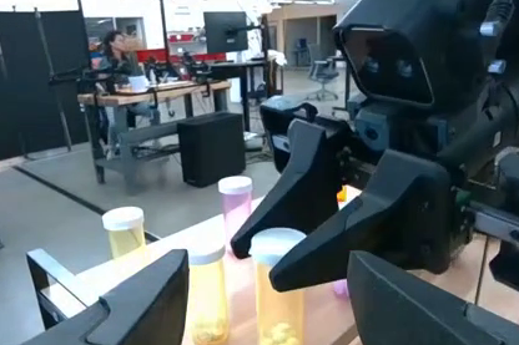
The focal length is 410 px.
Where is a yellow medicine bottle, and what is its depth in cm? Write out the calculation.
Pixel: (125, 219)
Opposite edges: (120, 208), (132, 250)
Size in pixels = √((132 - 120)² + (250 - 208)²) = 44 px
True size ≈ 3.0 cm
Depth = focal length × true size / size in pixels = 410 × 3.0 / 44 = 28.0 cm
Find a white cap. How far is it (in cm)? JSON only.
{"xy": [275, 241], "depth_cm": 20.2}
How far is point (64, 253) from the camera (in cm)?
255.2
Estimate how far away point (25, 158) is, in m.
4.30
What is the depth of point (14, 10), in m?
4.02
